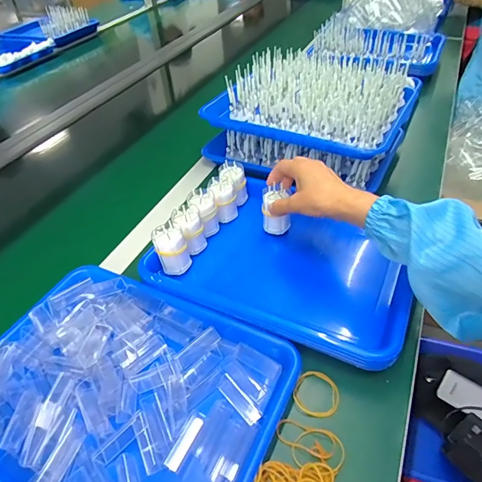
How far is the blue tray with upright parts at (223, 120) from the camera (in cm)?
67.6
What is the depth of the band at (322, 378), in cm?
40.5
